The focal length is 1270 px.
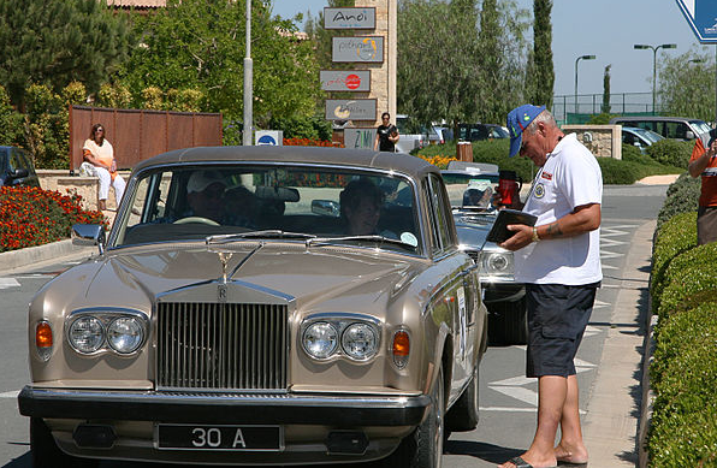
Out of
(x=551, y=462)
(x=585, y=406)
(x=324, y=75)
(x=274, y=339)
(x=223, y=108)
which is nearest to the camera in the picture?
(x=274, y=339)

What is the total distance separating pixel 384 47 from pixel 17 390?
112 feet

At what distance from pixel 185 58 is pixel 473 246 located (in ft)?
123

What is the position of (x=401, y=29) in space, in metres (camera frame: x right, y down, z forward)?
(2.07, -9.93, 61.76)

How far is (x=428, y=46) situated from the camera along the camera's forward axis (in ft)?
201

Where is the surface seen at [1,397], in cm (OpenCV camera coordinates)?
(-241, 111, 869)

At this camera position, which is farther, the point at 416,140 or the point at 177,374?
the point at 416,140

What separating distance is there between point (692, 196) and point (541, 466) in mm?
13284

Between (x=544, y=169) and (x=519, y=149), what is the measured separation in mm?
198

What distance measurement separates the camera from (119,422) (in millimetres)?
5619

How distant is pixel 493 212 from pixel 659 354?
5880 mm

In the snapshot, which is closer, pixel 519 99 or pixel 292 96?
pixel 292 96

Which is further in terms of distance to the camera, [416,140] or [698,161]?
[416,140]

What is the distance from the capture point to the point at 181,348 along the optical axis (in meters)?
5.58

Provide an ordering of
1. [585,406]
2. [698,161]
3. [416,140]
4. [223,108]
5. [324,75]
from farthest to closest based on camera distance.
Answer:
1. [416,140]
2. [223,108]
3. [324,75]
4. [698,161]
5. [585,406]

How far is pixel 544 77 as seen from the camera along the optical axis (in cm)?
7187

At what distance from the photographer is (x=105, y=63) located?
4365cm

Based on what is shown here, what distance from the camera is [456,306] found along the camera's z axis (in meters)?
6.64

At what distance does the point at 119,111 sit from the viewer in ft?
107

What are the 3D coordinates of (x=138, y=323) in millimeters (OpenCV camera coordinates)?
(-961, 390, 5604)

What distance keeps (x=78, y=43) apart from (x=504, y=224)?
37.9 m

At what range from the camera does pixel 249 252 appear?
6367 mm

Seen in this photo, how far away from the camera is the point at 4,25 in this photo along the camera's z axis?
41.2 metres
